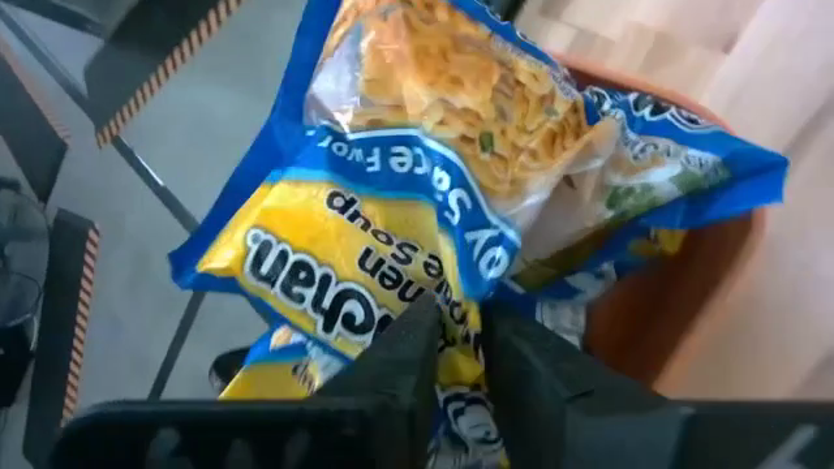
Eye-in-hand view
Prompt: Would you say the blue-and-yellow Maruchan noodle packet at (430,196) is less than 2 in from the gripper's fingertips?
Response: Yes

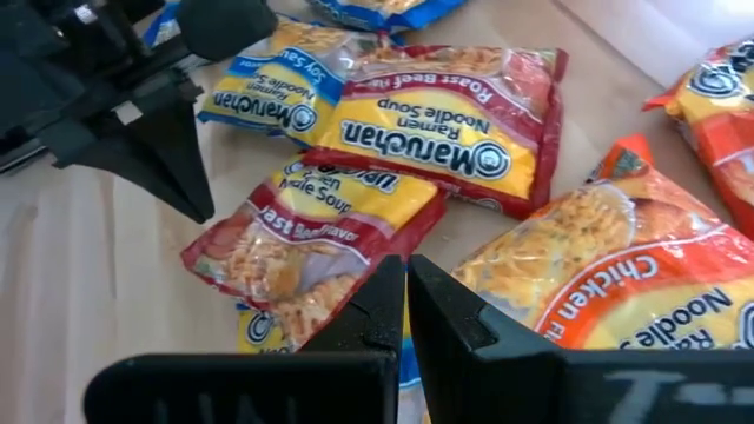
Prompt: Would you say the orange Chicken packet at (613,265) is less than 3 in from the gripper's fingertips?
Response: No

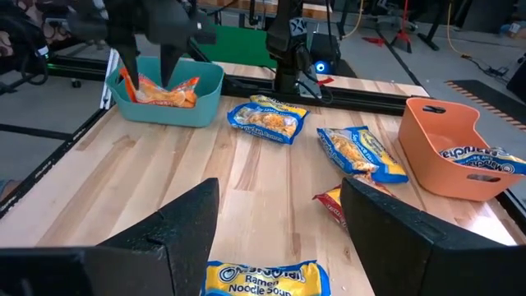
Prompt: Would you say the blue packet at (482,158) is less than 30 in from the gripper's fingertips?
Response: Yes

